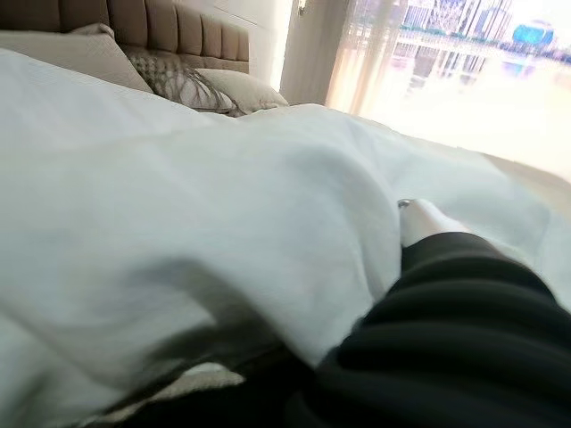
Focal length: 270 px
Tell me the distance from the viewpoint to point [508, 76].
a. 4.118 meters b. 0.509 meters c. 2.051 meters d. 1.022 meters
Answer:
c
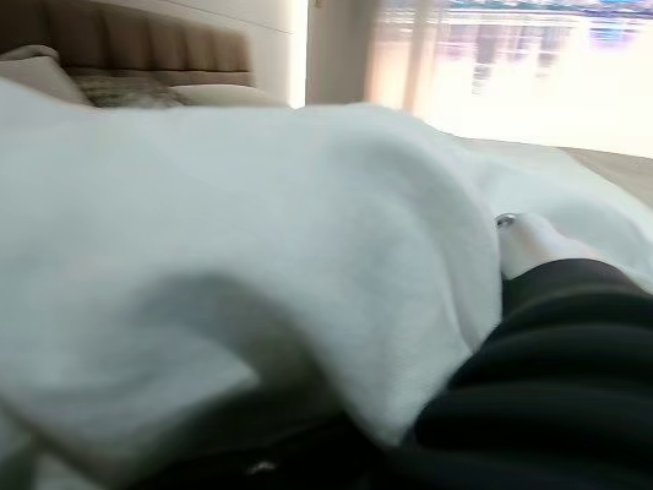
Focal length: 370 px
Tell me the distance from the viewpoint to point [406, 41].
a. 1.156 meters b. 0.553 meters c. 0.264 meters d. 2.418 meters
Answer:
d
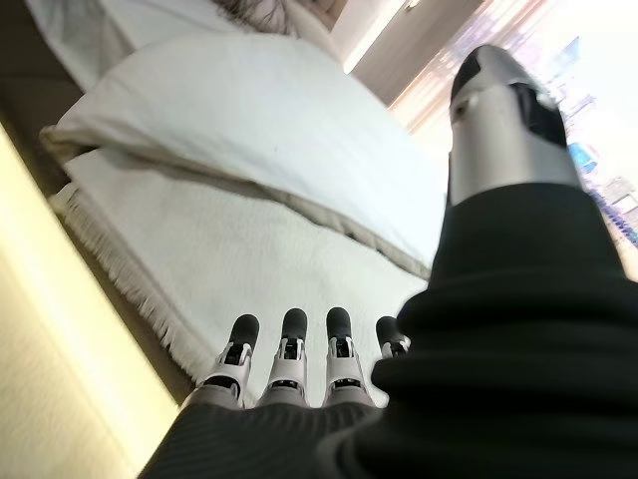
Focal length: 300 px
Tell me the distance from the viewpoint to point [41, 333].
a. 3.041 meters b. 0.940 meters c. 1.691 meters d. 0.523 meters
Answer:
d
